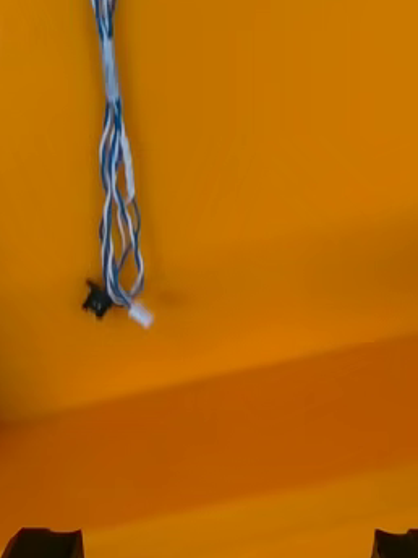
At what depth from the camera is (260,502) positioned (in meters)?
0.192

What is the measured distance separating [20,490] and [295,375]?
10.3cm

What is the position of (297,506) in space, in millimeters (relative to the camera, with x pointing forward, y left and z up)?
(193, -26, -67)

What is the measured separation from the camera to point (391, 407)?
21.3 cm

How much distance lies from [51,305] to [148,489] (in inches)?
2.95

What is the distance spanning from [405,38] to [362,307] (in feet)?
0.318

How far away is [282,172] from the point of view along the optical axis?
22.0cm

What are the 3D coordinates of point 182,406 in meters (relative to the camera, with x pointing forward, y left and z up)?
(0.240, 0.010, -0.047)

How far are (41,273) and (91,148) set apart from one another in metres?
0.049

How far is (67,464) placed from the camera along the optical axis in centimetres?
22.4

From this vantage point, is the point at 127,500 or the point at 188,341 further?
the point at 188,341

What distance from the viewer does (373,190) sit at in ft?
0.731

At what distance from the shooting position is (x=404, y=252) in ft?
0.760

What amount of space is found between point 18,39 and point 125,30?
34 mm

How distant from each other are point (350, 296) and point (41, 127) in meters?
0.125

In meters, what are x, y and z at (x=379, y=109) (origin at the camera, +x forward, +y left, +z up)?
(0.212, -0.058, 0.058)

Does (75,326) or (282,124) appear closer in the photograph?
(282,124)

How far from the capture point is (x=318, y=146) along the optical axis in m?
0.217

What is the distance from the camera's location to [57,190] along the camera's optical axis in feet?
0.725

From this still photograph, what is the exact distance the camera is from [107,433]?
23.5cm
